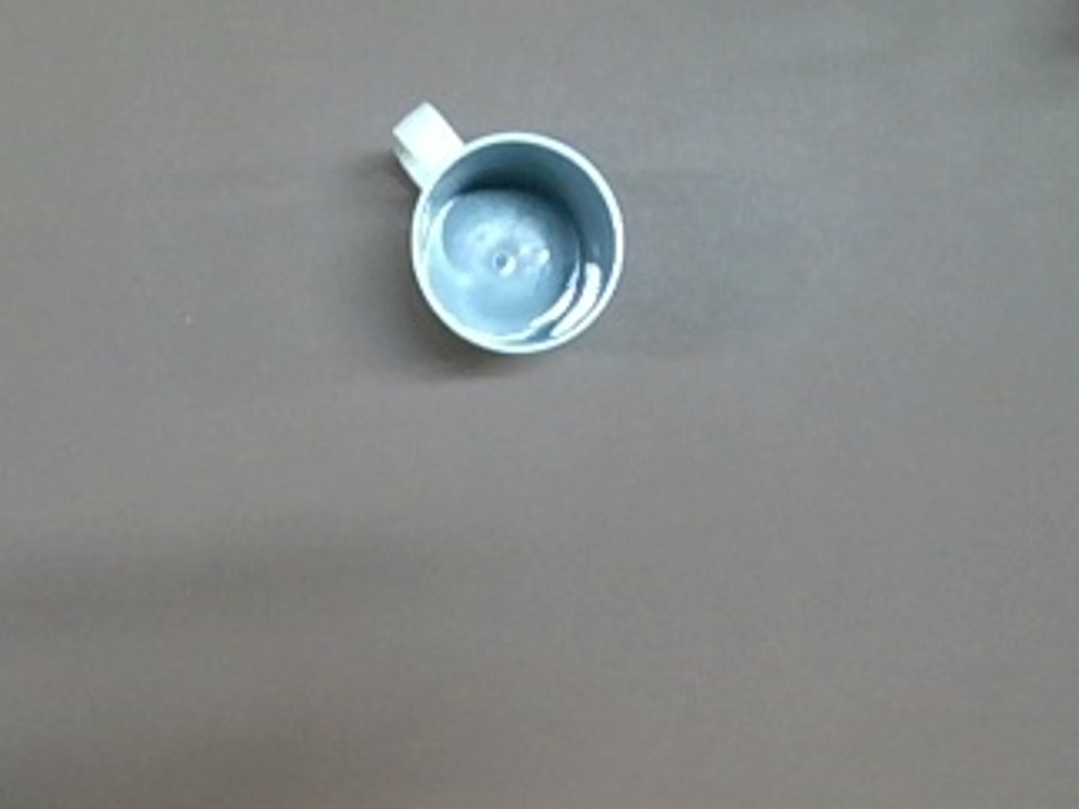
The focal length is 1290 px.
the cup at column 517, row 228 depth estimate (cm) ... 57
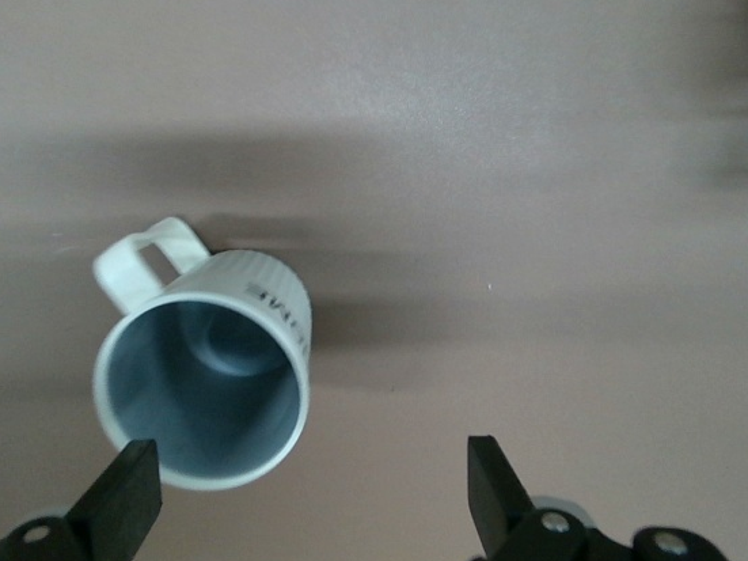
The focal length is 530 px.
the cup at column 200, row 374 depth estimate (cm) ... 28
